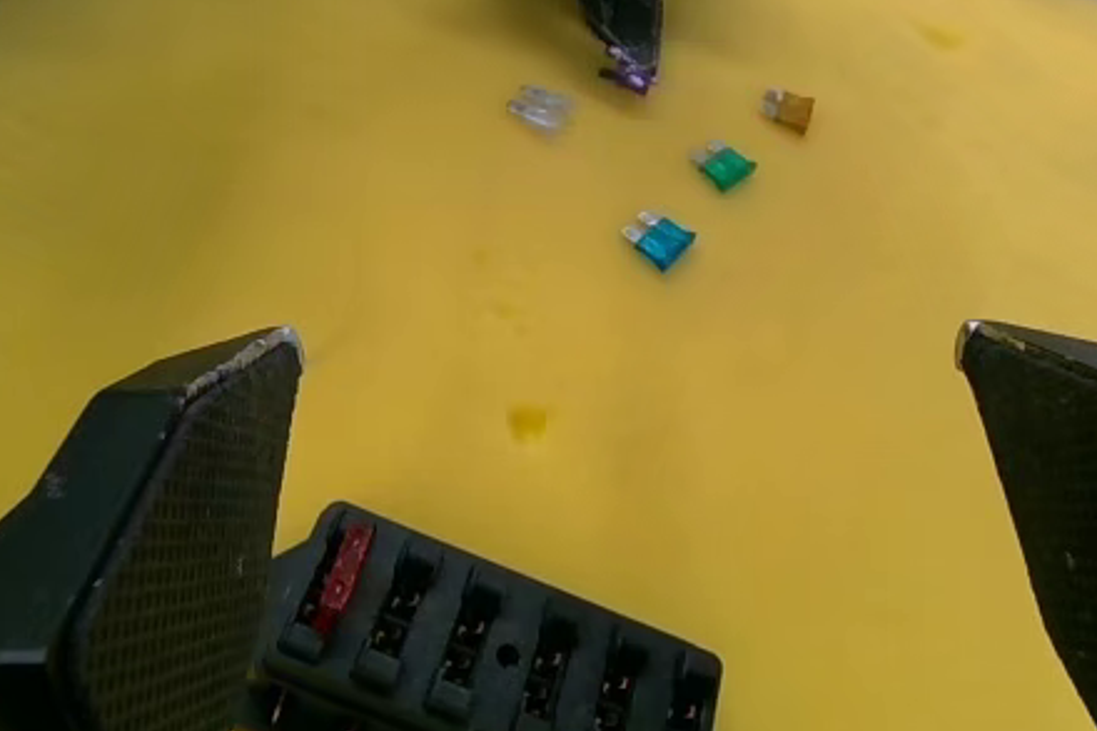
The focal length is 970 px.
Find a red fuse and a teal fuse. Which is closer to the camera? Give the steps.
Red fuse: at (355, 542), depth ≈ 18.9 cm
Teal fuse: at (659, 240), depth ≈ 29.8 cm
Comparison: 18.9 < 29.8
Closer: red fuse
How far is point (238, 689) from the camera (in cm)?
8.3
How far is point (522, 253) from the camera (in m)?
0.284
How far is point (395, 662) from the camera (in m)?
0.179
